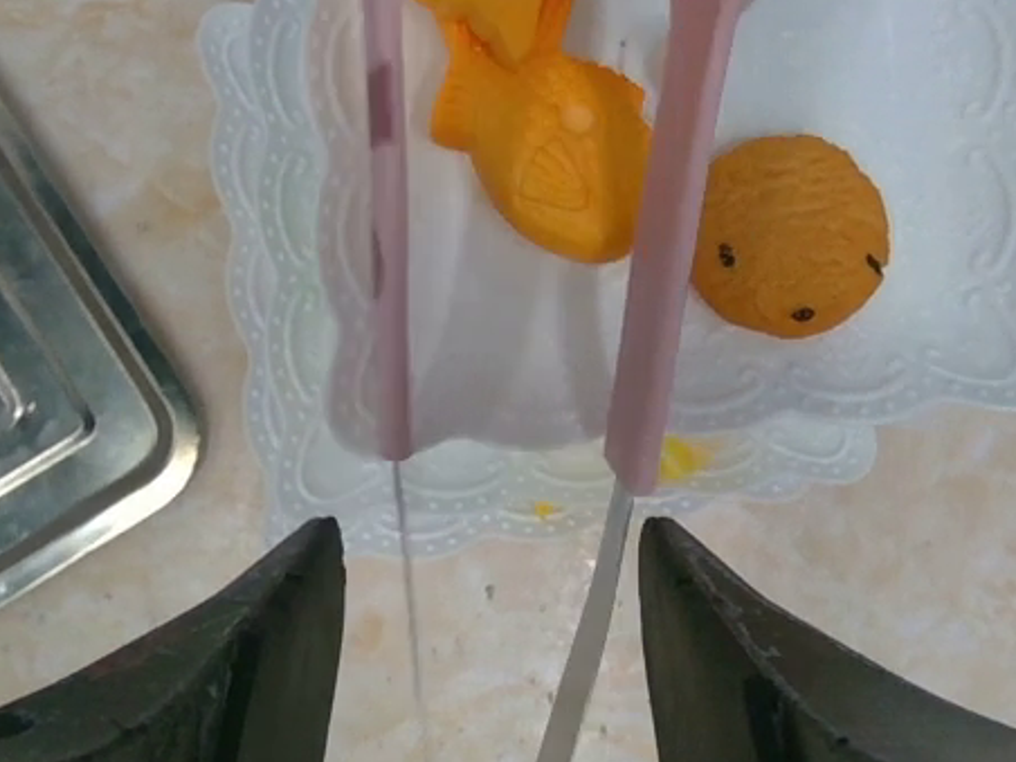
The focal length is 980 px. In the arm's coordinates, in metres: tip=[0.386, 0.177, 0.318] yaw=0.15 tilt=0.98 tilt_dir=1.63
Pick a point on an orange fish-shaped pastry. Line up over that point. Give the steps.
Orange fish-shaped pastry: pixel (556, 129)
Spot straight below the gripper: (411, 508)
Error right in the picture ≈ 0.014 m
Error up in the picture ≈ 0.072 m
Picture right, in the arm's axes = (cos(yaw), sin(yaw)) = (cos(0.15), sin(0.15)) = (0.989, 0.149)
Picture up, in the arm's axes = (-sin(yaw), cos(yaw)) = (-0.149, 0.989)
Move = error right · picture right + error up · picture up = 0.014 · (0.989, 0.149) + 0.072 · (-0.149, 0.989) = (0.003, 0.073) m
New position = tip + move = (0.386, 0.177) + (0.003, 0.073) = (0.389, 0.250) m
Distance to move = √(0.003² + 0.073²) = 0.073 m
Lined up already (within 0.02 m)? 0.073 ≥ 0.02, so no
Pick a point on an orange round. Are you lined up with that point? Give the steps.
Orange round: pixel (790, 232)
Spot straight below the gripper: (411, 508)
Error right in the picture ≈ 0.061 m
Error up in the picture ≈ 0.056 m
Picture right, in the arm's axes = (cos(yaw), sin(yaw)) = (cos(0.15), sin(0.15)) = (0.989, 0.149)
Picture up, in the arm's axes = (-sin(yaw), cos(yaw)) = (-0.149, 0.989)
Move = error right · picture right + error up · picture up = 0.061 · (0.989, 0.149) + 0.056 · (-0.149, 0.989) = (0.052, 0.064) m
New position = tip + move = (0.386, 0.177) + (0.052, 0.064) = (0.438, 0.241) m
Distance to move = √(0.052² + 0.064²) = 0.082 m
Lined up (within 0.02 m)? 0.082 ≥ 0.02, so no
